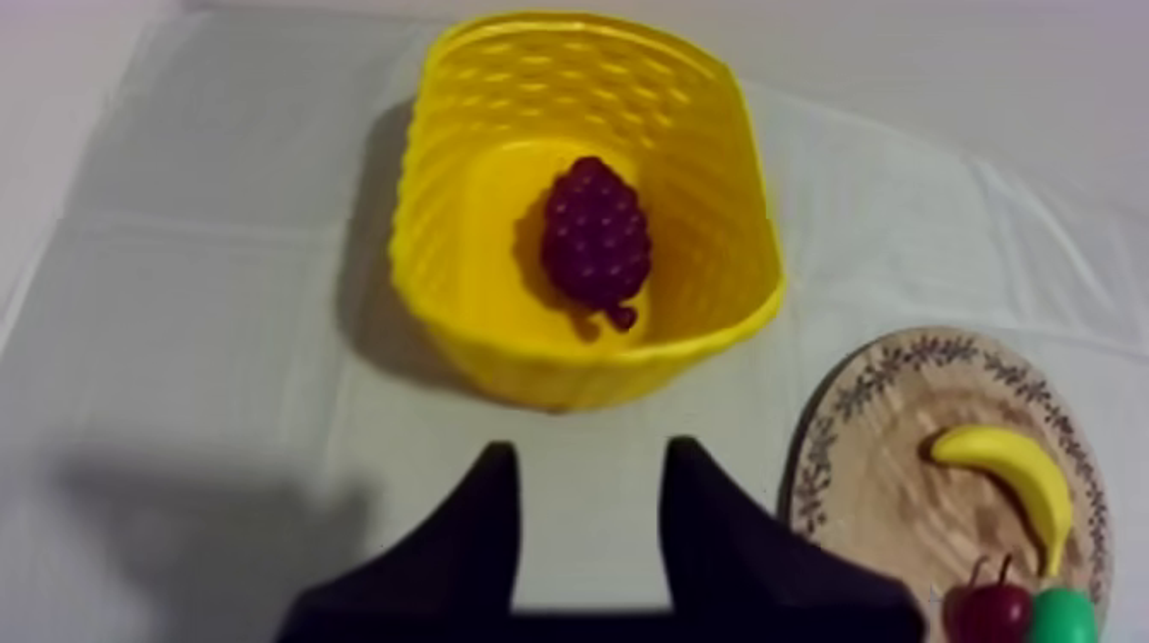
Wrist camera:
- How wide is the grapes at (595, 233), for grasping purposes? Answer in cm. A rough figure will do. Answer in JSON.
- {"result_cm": 7}
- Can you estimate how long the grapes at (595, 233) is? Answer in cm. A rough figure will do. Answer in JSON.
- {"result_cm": 10}
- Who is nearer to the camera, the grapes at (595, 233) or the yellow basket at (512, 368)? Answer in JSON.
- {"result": "yellow basket"}
